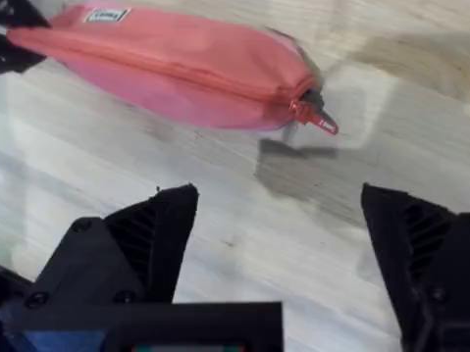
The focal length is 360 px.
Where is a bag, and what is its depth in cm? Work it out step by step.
Pixel: (171, 63)
Edges: (8, 36), (307, 91)
Size in pixels = √((307 − 8)² + (91 − 36)²) = 304 px
True size ≈ 21.9 cm
Distance = focal length × true size ÷ size in pixels = 360 × 21.9 ÷ 304 = 25.9 cm
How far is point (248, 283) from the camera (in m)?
0.376
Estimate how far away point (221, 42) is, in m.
0.266
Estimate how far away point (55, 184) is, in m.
0.403
